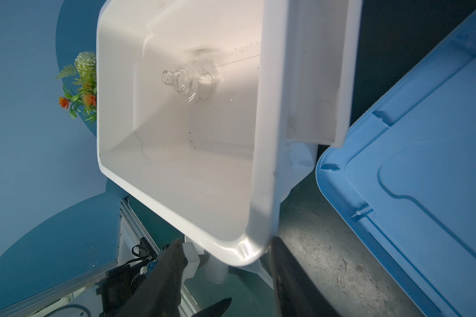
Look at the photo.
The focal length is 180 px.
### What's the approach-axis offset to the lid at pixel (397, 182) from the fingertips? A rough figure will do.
8 cm.

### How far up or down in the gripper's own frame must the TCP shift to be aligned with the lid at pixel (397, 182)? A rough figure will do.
2 cm down.

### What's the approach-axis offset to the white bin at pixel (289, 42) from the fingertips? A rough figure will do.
3 cm.

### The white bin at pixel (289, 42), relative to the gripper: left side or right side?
Right.

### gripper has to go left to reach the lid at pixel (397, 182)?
No.

